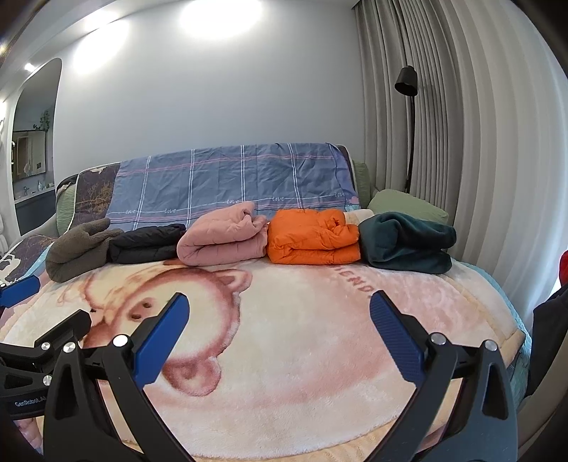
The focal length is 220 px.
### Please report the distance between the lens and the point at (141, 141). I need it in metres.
The point at (141, 141) sits about 1.208m away.

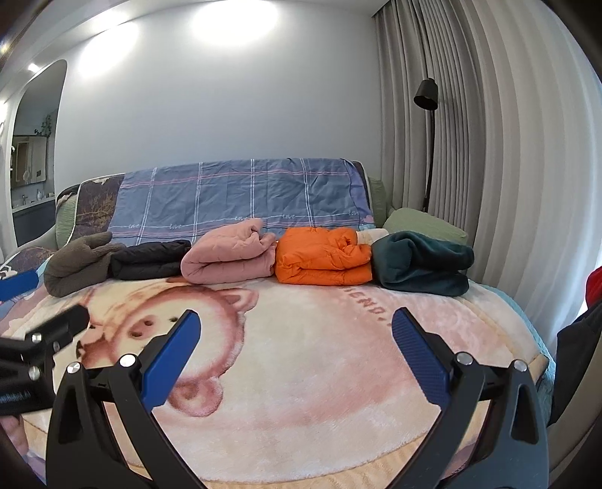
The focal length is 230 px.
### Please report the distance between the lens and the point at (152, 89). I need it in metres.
The point at (152, 89) sits about 1.108m away.

